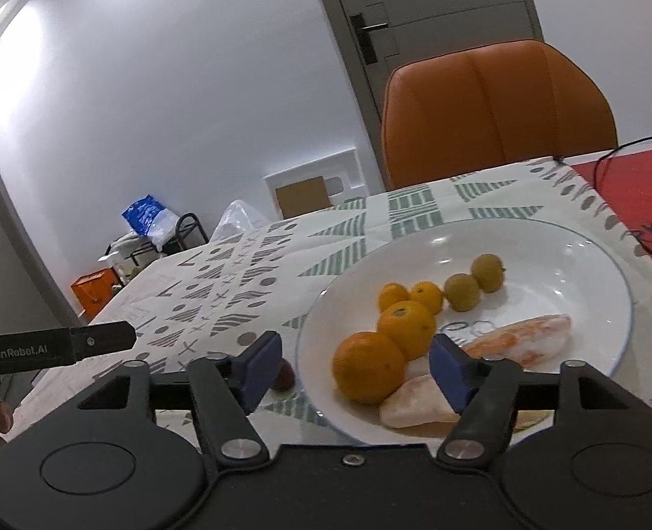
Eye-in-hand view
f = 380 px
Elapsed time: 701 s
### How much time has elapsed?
701 seconds have elapsed.

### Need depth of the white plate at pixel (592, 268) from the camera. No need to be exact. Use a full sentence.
Looking through the camera, the white plate at pixel (592, 268) is about 0.2m away.

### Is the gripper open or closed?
The gripper is open.

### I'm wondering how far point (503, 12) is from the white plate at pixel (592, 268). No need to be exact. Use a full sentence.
Taking depth into account, the white plate at pixel (592, 268) and point (503, 12) are 1.6m apart.

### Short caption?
Gripper over a plate of fruit

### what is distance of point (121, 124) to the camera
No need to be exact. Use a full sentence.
The camera sees point (121, 124) at a depth of 1.8m.

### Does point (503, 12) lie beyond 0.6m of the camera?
Yes

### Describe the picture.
A black gripper reaches toward a white plate holding orange and brownish-green round fruits and pale pinkish pieces, on a table with a patterned cloth and an orange-brown chair behind it.

